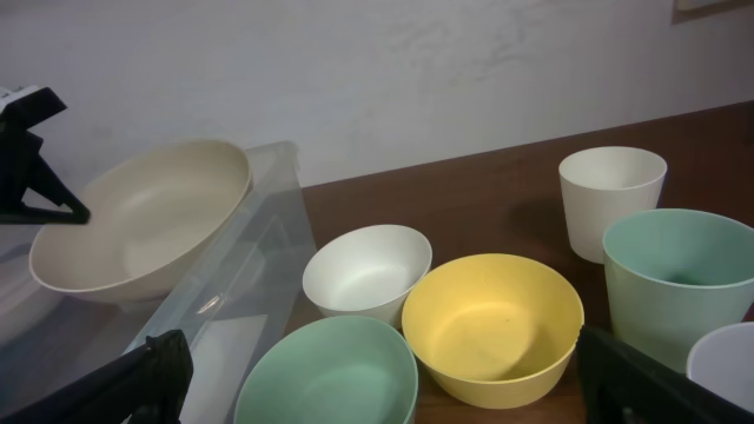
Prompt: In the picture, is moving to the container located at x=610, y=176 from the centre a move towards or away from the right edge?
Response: towards

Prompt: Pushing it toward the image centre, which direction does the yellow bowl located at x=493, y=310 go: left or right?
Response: left

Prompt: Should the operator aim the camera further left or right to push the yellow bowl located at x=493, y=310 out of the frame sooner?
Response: left

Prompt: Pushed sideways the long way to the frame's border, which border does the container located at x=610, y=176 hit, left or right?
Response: left

